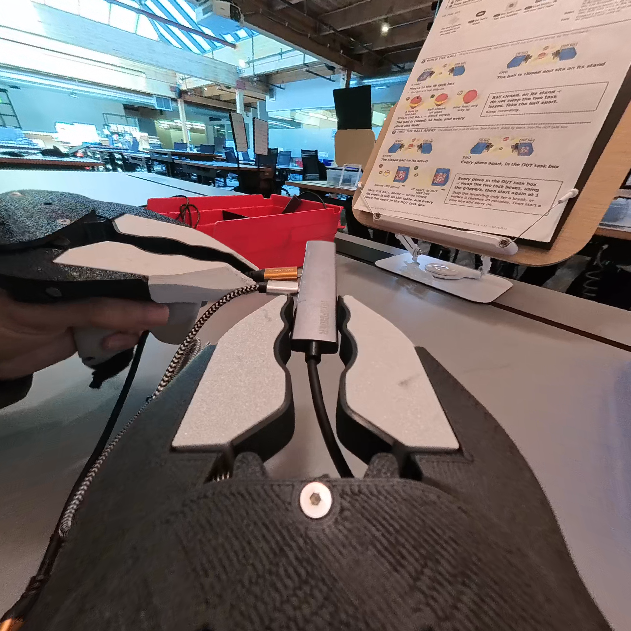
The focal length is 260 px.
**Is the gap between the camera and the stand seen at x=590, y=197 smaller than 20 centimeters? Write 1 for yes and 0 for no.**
0

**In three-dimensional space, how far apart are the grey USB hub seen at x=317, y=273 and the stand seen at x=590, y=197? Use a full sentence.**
Between the grey USB hub seen at x=317, y=273 and the stand seen at x=590, y=197, the distance is 380 millimeters.

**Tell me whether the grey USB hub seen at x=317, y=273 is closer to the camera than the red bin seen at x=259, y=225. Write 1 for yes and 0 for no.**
1

